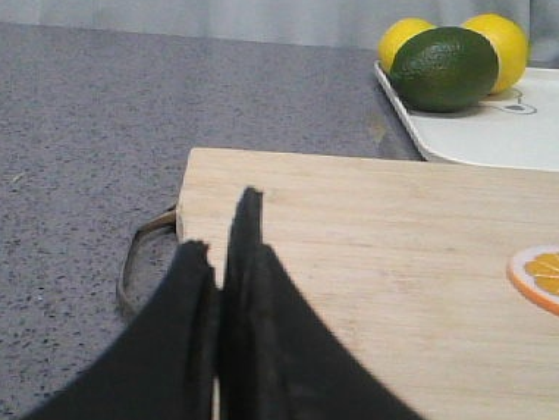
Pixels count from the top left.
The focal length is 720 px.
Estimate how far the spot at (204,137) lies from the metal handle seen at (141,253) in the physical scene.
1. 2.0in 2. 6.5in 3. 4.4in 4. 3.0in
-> 2.
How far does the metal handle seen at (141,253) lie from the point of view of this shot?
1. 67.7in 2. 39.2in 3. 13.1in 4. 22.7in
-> 3.
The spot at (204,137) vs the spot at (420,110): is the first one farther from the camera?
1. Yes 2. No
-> 2.
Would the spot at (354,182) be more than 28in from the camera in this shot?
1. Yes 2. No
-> 2.
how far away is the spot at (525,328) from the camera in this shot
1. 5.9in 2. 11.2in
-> 2.
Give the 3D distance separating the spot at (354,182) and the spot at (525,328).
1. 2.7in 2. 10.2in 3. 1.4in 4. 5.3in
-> 4.
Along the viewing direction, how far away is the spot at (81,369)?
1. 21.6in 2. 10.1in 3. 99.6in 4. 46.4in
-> 2.
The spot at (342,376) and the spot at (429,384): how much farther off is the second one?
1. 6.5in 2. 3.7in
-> 1.
